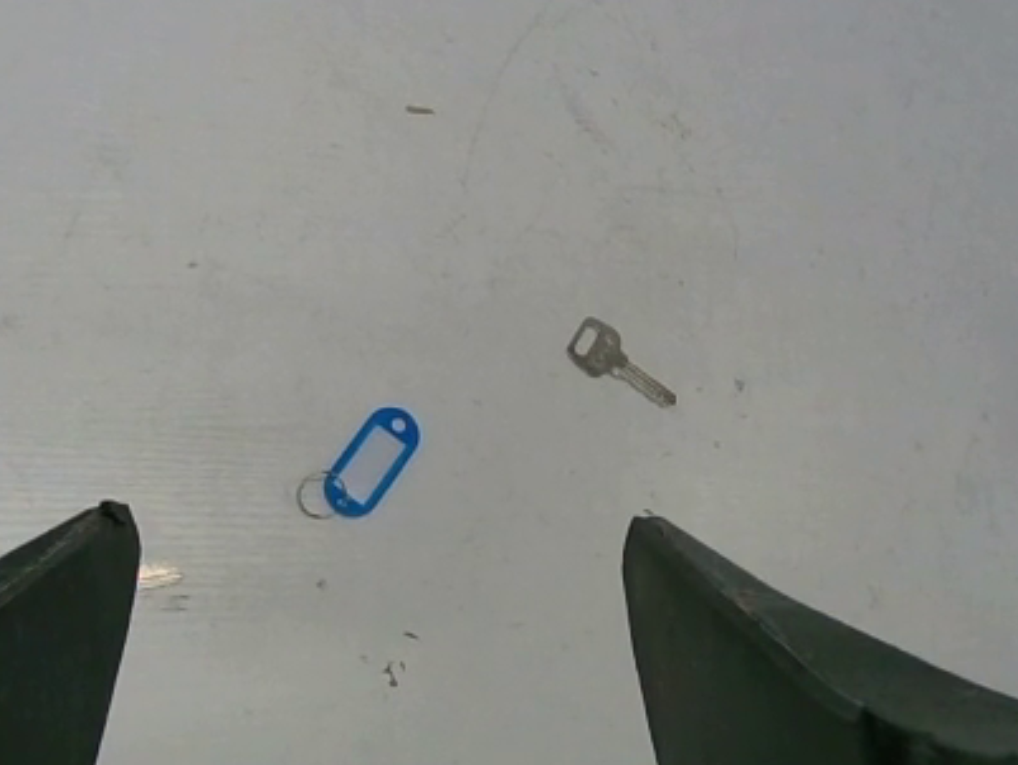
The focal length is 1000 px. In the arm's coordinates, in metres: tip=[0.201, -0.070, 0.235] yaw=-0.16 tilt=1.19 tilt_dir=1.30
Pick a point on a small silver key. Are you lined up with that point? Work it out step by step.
Small silver key: at (596, 345)
Going straight down, the gripper lands at: (234, 634)
Gap right in the image ≈ 0.145 m
Gap up in the image ≈ 0.125 m
Image right, in the arm's axes = (cos(yaw), sin(yaw)) = (cos(-0.16), sin(-0.16)) = (0.987, -0.159)
Image up, in the arm's axes = (-sin(yaw), cos(yaw)) = (0.159, 0.987)
Move = gap right × image right + gap up × image up = 0.145 × (0.987, -0.159) + 0.125 × (0.159, 0.987) = (0.163, 0.100) m
New position = tip + move = (0.201, -0.070) + (0.163, 0.100) = (0.364, 0.030) m
Distance to move = √(0.163² + 0.100²) = 0.191 m
Lined up (within 0.02 m)? 0.191 ≥ 0.02, so no
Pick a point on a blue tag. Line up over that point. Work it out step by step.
Blue tag: at (388, 431)
Going straight down, the gripper lands at: (234, 634)
Gap right in the image ≈ 0.055 m
Gap up in the image ≈ 0.080 m
Image right, in the arm's axes = (cos(yaw), sin(yaw)) = (cos(-0.16), sin(-0.16)) = (0.987, -0.159)
Image up, in the arm's axes = (-sin(yaw), cos(yaw)) = (0.159, 0.987)
Move = gap right × image right + gap up × image up = 0.055 × (0.987, -0.159) + 0.080 × (0.159, 0.987) = (0.067, 0.070) m
New position = tip + move = (0.201, -0.070) + (0.067, 0.070) = (0.268, 0.000) m
Distance to move = √(0.067² + 0.070²) = 0.097 m
Lined up before the move (within 0.02 m)? 0.097 ≥ 0.02, so no
